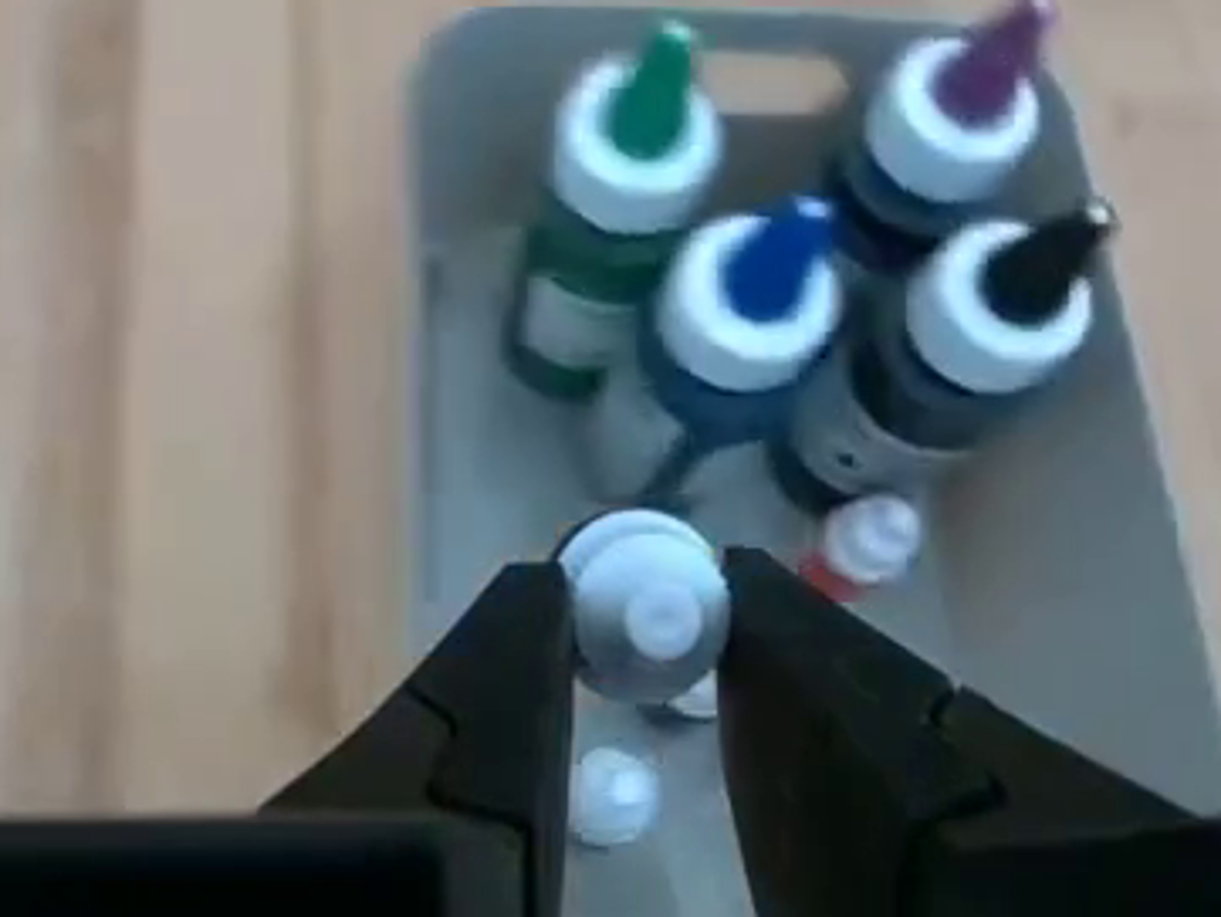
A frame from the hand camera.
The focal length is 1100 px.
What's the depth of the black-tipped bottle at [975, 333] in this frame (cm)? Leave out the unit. 18.4
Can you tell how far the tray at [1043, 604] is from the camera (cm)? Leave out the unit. 23.7
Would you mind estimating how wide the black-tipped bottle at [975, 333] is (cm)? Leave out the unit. 3.0
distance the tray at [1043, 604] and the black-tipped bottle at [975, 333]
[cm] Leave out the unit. 8.5
